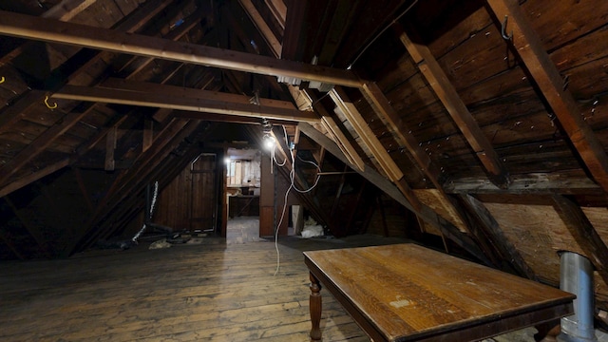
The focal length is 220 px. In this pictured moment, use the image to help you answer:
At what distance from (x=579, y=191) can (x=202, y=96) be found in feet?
11.1

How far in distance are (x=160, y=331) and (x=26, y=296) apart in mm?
1948

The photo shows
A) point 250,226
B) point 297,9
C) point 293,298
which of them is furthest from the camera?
point 250,226

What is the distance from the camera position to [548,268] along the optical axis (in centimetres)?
210

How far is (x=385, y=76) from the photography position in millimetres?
1771

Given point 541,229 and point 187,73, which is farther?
point 187,73

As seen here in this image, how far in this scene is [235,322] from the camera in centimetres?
206

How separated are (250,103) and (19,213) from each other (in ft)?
12.6

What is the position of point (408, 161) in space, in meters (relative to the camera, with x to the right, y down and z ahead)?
(1.10, -0.10, 2.35)

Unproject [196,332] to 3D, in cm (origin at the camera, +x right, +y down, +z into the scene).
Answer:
(-92, 138, 192)

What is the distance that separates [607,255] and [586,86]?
1.39 meters

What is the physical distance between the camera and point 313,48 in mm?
1686

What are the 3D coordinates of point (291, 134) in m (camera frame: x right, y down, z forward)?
(-0.25, -0.70, 4.31)

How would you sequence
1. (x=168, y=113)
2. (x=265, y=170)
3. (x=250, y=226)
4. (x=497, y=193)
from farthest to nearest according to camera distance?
(x=250, y=226) > (x=265, y=170) > (x=168, y=113) > (x=497, y=193)

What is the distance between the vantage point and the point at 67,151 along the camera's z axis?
292 cm

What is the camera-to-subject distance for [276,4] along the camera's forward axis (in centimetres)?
192

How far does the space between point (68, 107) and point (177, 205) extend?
13.2 feet

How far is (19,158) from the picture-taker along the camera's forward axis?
7.59 ft

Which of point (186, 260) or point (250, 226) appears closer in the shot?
point (186, 260)

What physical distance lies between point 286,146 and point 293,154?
0.66 ft

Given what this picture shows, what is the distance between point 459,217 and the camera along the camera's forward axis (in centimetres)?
243

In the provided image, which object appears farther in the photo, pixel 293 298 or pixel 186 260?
pixel 186 260

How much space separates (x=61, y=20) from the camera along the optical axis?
139cm
